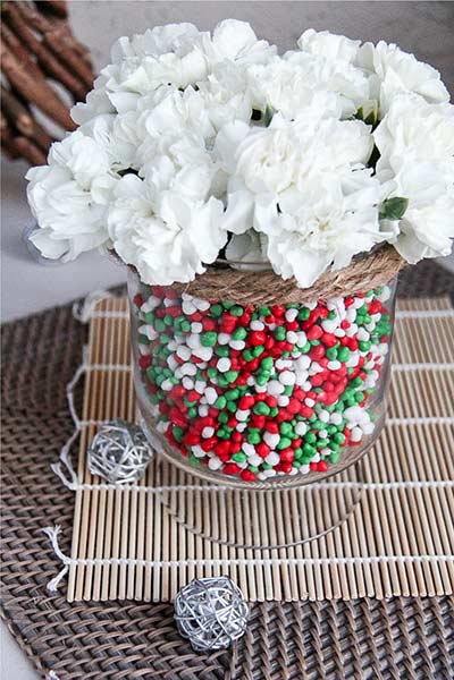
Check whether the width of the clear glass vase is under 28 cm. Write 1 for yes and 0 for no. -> 1
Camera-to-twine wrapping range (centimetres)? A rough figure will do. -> 70 cm
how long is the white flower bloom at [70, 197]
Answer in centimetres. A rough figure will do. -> 6 cm
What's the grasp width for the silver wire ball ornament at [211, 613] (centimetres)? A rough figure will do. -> 4 cm
